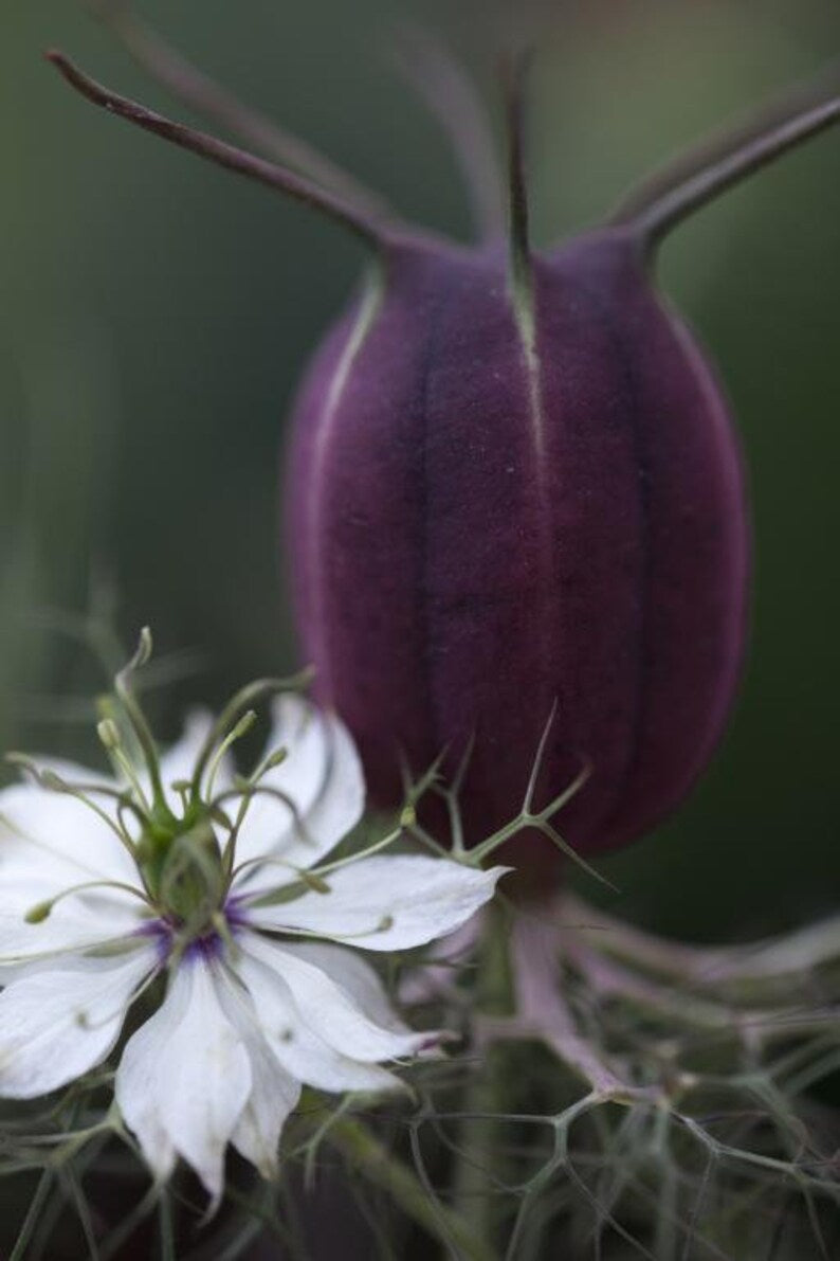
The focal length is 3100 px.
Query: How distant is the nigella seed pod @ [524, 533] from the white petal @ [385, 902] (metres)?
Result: 0.016 m
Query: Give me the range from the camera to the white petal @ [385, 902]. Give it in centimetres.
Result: 12.9 cm
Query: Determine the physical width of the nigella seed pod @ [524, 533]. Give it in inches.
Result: 0.8 in
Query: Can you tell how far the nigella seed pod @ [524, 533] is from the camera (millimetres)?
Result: 129 mm
